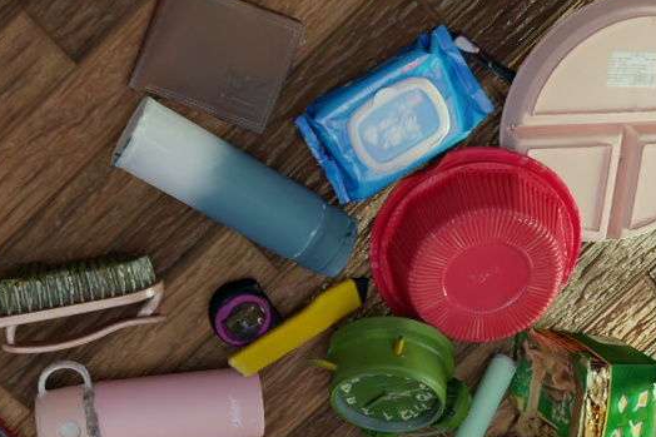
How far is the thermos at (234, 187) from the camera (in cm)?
97.4
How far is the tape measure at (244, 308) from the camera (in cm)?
102.2
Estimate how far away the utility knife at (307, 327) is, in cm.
102.5
